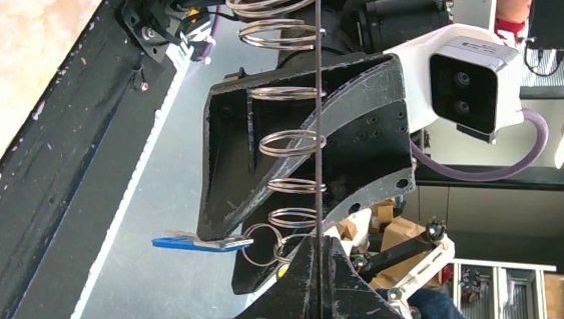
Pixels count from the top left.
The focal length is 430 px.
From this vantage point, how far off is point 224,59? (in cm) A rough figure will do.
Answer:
It's 63 centimeters away.
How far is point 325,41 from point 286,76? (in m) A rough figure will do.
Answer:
Somewhere around 0.08 meters.
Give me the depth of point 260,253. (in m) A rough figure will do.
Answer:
About 0.22 meters from the camera.
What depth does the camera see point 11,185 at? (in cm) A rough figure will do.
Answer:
Approximately 33 centimeters.
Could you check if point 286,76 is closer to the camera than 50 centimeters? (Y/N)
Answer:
Y
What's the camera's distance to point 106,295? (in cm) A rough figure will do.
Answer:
That's 41 centimeters.
